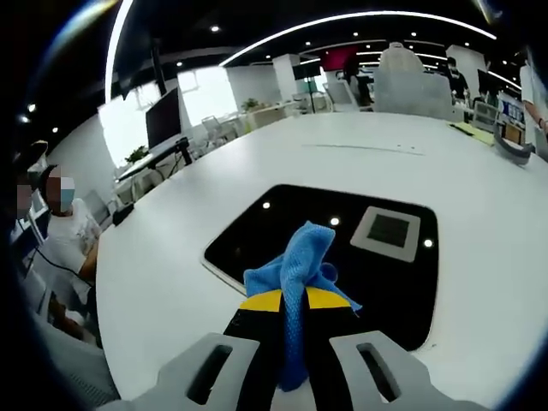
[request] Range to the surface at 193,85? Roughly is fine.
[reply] 3.6m
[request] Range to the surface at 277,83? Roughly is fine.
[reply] 5.6m
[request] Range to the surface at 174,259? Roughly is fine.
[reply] 0.2m
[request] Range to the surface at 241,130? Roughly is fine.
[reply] 4.0m
